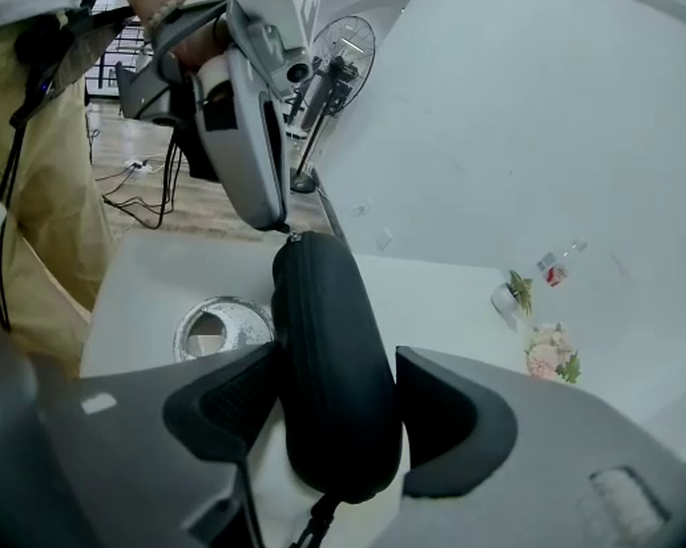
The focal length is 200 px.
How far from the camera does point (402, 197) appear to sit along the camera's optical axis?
96.9 cm

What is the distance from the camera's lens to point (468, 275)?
37.6 centimetres

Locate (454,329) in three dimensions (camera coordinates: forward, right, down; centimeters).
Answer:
(24.6, 14.4, 7.4)

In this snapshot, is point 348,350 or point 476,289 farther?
point 476,289

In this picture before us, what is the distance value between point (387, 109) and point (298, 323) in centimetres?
143.9

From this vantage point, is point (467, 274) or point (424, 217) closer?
point (467, 274)

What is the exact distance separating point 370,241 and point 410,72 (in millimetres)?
1101

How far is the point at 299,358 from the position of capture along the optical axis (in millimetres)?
98

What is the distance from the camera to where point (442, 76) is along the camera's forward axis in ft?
2.244

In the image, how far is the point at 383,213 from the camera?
1082 mm

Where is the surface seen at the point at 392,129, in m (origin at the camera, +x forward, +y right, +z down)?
(0.998, 0.306, -0.844)

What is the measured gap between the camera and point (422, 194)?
86.6 centimetres

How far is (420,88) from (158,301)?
136.3 centimetres

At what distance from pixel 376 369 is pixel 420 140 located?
110.1 centimetres

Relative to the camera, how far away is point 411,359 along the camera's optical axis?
0.095 m

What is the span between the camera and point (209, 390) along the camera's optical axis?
5.6 centimetres

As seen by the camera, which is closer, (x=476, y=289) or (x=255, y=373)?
(x=255, y=373)

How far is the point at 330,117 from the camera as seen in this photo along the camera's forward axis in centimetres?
150.4

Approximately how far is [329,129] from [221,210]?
48.44 inches

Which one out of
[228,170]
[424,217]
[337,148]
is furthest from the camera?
[337,148]

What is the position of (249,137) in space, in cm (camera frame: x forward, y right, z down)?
(7.6, -4.4, -6.3)

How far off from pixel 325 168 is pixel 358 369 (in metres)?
1.893

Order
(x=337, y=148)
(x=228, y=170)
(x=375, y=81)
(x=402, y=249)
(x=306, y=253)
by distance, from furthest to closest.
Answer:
(x=337, y=148), (x=375, y=81), (x=402, y=249), (x=306, y=253), (x=228, y=170)
